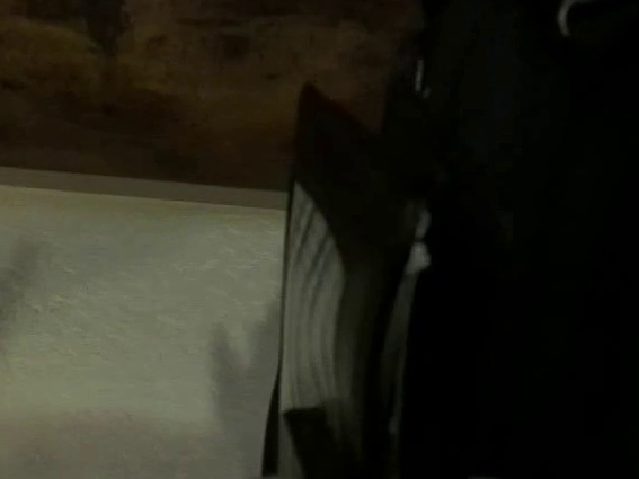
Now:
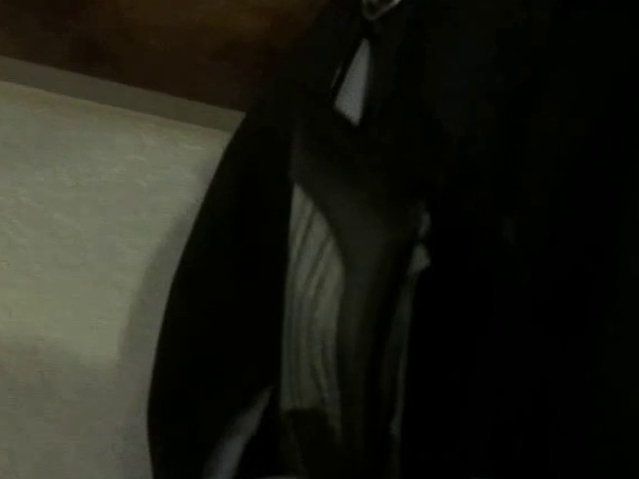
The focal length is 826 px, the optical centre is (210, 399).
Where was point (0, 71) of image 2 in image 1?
[96, 187]
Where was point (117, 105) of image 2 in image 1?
[203, 203]
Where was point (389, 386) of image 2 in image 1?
moved
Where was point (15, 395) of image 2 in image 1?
out of view
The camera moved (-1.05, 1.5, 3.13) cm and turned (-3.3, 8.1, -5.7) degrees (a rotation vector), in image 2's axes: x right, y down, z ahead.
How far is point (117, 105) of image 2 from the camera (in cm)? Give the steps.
In image 1: (203, 203)
Lens distortion: small
With the camera's turn undone = (203, 203) rotated by (3.3, -8.1, 5.7) degrees = (107, 144)
Disparity in y = 144 - 105 = 39 px
Pixels from centre = 144 - 399 = -255 px
Depth = (focal length * move down - pixels from centre * move ahead) / disparity = (826 * 1.5 - (-255) * 3.13) / 39 = (1239 - (-798.15)) / 39 = 2037.15 / 39 = 52.2 cm
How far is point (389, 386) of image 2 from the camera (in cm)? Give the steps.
In image 1: it moved, so can't triangulate
Depth by eye: about 13.1 cm
